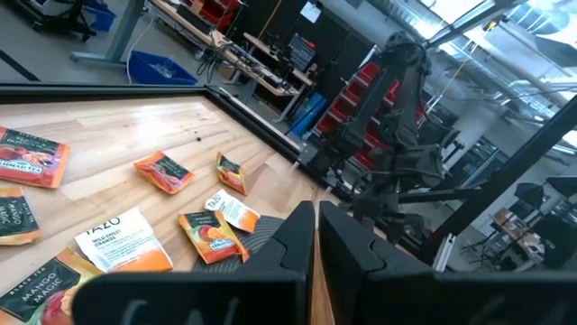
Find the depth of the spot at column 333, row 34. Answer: 464.7 cm
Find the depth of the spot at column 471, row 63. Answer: 439.9 cm
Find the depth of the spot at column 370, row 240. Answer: 7.3 cm
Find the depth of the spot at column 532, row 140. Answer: 65.4 cm
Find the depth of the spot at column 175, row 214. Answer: 35.8 cm
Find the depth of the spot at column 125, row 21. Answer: 253.2 cm
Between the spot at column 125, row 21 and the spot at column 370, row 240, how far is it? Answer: 313.6 cm
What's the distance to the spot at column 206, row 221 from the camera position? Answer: 36.5 cm
